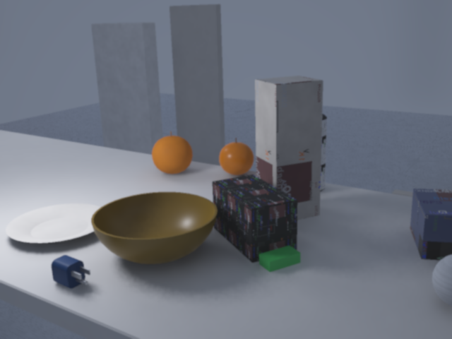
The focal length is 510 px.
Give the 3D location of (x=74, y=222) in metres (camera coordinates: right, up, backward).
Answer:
(-0.233, -0.082, -0.786)

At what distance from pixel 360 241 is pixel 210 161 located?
2740mm

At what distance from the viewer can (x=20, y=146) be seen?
1.28 meters

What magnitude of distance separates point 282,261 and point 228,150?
0.38 metres

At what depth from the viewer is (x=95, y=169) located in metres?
1.07

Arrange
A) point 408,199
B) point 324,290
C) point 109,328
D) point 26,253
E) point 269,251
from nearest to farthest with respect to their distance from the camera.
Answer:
point 109,328, point 324,290, point 269,251, point 26,253, point 408,199

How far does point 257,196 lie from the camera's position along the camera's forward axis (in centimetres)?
66.9

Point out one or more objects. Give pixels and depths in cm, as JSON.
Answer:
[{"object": "block", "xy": [280, 258], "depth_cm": 63.0}, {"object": "plate", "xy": [53, 224], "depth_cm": 78.3}]

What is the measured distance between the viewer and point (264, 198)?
661 mm

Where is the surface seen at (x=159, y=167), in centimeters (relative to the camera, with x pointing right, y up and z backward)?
(-13.0, 0.5, -99.7)

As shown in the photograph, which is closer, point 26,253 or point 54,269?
point 54,269

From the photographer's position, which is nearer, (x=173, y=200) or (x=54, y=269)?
(x=54, y=269)

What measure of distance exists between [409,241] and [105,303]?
410mm

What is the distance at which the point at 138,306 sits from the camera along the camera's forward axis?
1.846 feet

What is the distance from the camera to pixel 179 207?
0.75 m

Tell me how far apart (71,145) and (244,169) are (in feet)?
1.68

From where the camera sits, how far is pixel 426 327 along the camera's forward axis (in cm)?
51.1

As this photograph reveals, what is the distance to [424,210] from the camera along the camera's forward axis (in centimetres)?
64.1
